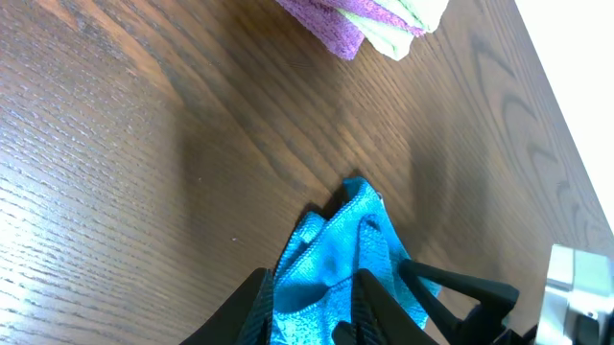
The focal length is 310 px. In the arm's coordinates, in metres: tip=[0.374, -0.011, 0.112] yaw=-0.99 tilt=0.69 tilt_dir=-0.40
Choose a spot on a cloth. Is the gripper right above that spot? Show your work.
Cloth: at (346, 243)
Going straight down, the gripper lands at: (196, 210)
Error right in the image: about 0.115 m
Error up in the image: about -0.037 m
Image right, in the arm's axes = (cos(yaw), sin(yaw)) = (cos(-0.99), sin(-0.99)) = (0.549, -0.836)
Image up, in the arm's axes = (-sin(yaw), cos(yaw)) = (0.836, 0.549)
Move = error right * image right + error up * image up = 0.115 * (0.549, -0.836) + (-0.037) * (0.836, 0.549) = (0.032, -0.116) m
Goal = tip + move = (0.374, -0.011) + (0.032, -0.116) = (0.406, -0.127) m
Distance to move = sqrt(0.032^2 + (-0.116)^2) = 0.120 m
Lined up (within 0.02 m)? 0.120 >= 0.02, so no
